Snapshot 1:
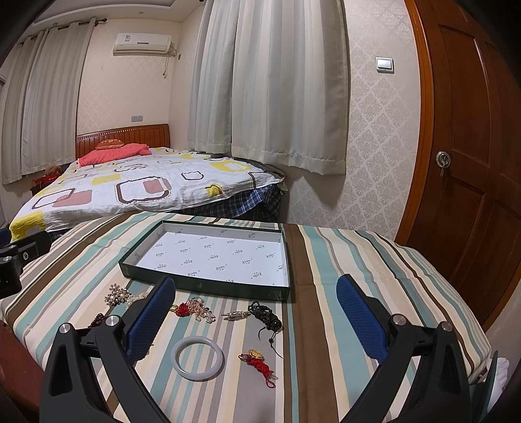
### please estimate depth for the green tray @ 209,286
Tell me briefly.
32.4 cm or so.

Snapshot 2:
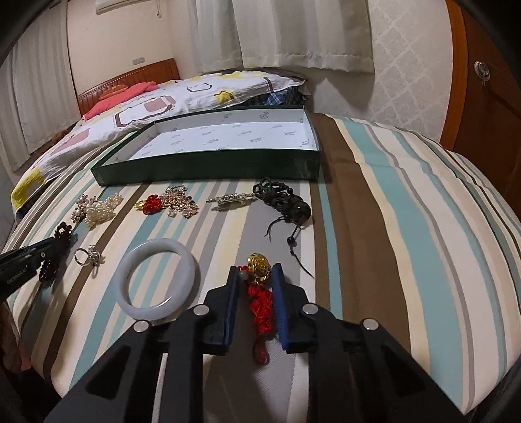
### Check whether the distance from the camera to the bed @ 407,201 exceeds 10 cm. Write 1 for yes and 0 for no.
1

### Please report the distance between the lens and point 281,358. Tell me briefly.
Close to 9.2 cm.

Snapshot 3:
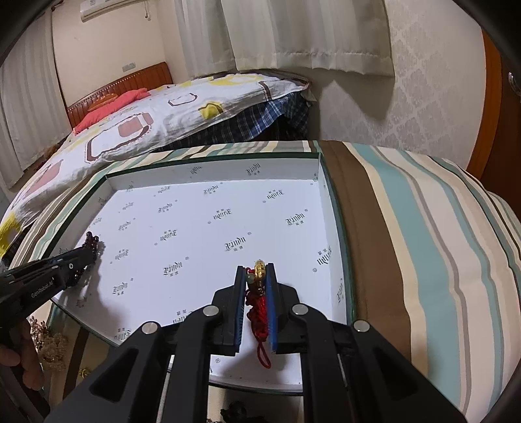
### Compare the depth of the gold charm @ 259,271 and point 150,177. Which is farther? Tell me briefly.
point 150,177

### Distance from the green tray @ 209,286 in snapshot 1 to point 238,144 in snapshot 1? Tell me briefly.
About 119.0 cm.

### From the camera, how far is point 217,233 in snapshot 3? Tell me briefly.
I'd say 18.4 cm.

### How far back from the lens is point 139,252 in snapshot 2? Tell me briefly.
I'd say 15.2 cm.

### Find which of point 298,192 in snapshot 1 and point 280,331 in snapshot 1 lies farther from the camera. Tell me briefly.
Point 298,192 in snapshot 1 is the farther one.

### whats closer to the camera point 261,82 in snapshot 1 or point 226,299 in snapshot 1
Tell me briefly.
Point 226,299 in snapshot 1, I think.

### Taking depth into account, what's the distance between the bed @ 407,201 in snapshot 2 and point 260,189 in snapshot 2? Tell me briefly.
Around 16.3 cm, point to point.

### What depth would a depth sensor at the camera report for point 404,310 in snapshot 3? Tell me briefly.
Approximately 10.6 cm.

